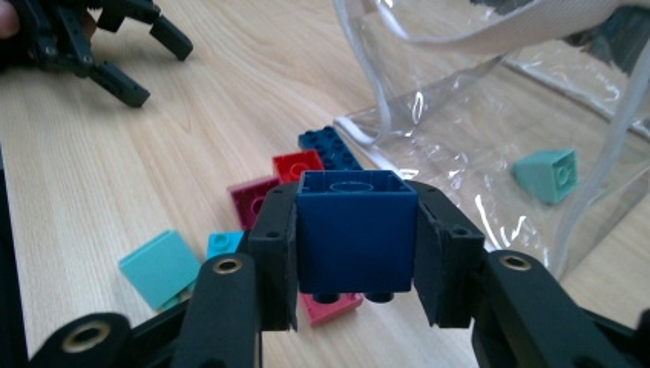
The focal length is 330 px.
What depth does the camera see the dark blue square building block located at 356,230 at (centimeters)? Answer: ~8.7 cm
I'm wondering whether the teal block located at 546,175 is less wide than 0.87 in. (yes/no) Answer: no
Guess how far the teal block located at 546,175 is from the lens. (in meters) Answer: ~0.253 m
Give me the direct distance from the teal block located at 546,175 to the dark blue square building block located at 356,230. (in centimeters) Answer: ~23.2 cm
